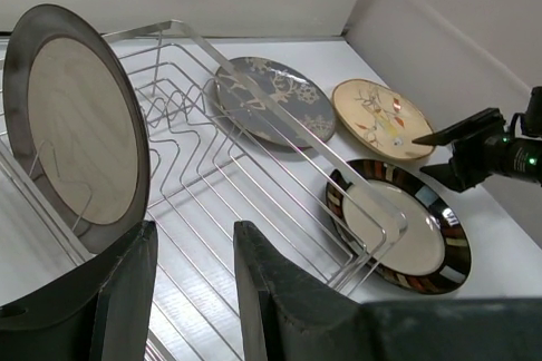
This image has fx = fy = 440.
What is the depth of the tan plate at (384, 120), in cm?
75.0
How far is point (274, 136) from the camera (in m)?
0.651
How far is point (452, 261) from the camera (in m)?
0.585
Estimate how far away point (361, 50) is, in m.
0.989
